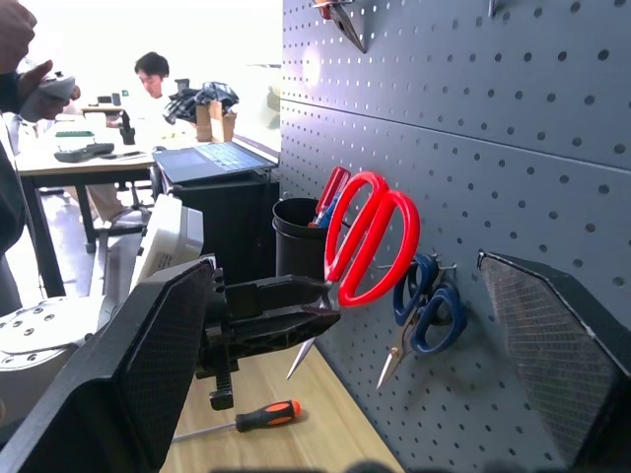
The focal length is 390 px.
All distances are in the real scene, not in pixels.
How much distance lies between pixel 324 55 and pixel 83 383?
0.499m

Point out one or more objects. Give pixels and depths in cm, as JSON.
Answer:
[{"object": "orange-and-black screwdriver", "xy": [250, 417], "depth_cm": 49.1}]

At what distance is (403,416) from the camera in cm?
42.9

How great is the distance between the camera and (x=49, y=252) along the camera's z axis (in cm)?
128.7

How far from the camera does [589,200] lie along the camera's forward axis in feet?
0.717

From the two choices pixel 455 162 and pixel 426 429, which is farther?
pixel 426 429

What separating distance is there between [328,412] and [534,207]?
387 mm

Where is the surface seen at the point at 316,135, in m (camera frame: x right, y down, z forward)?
(0.009, -0.145, 0.547)

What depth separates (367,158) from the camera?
1.402ft

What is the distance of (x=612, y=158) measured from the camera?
0.205m

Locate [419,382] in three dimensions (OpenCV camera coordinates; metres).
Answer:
(0.111, 0.148, 0.392)

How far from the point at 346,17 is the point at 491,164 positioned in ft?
0.803

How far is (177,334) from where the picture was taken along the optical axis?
0.081 metres

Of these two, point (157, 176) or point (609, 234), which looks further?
point (157, 176)

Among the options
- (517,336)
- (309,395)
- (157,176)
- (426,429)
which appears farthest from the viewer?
(157,176)

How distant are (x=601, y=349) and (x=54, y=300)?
27.7 centimetres

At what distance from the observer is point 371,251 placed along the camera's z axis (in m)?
0.228

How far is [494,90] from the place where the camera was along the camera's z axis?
0.866 feet
